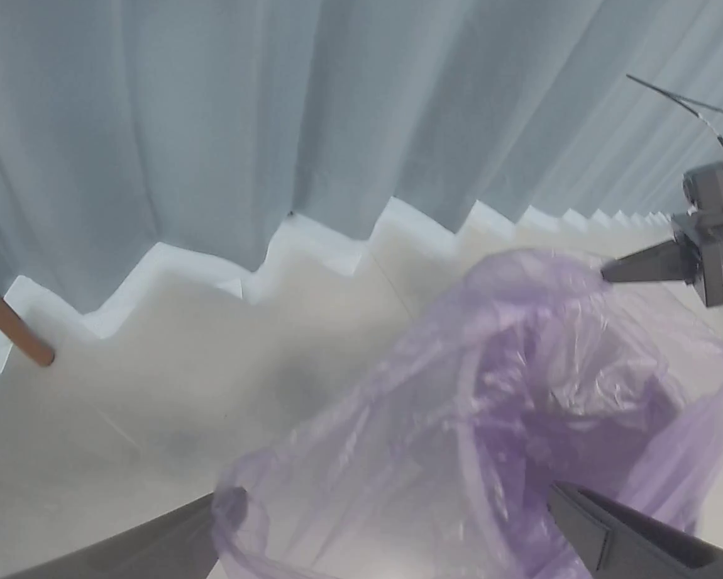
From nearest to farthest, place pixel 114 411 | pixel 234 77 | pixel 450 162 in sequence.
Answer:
pixel 234 77 < pixel 114 411 < pixel 450 162

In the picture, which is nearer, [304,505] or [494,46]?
[304,505]

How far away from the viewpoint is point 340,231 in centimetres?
49.8

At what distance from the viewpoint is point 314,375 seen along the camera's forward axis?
0.390 m

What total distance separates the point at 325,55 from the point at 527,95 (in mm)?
276

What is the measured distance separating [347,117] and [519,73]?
0.807 feet

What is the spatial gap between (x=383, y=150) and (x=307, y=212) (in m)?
0.162

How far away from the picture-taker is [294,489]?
29.7 centimetres

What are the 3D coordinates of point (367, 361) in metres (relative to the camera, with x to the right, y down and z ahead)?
(0.007, 0.094, 0.422)

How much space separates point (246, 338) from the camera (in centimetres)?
40.0

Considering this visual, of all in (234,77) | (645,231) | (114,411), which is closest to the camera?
(234,77)

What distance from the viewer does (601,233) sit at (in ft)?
2.903

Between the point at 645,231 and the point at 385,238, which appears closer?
the point at 385,238

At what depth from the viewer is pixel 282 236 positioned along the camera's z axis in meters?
0.522

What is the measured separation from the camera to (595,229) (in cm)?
88.6

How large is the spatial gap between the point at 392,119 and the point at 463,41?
18.5 cm

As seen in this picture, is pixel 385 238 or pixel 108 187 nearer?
pixel 108 187

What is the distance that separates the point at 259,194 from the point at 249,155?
0.195 ft

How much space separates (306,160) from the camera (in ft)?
1.429

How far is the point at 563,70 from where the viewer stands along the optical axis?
0.460m

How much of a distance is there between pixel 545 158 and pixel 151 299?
71.5cm

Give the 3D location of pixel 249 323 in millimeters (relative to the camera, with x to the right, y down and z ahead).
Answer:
(-146, 42, 415)

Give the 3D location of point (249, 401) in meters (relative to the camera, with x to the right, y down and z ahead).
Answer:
(-0.130, 0.125, 0.349)
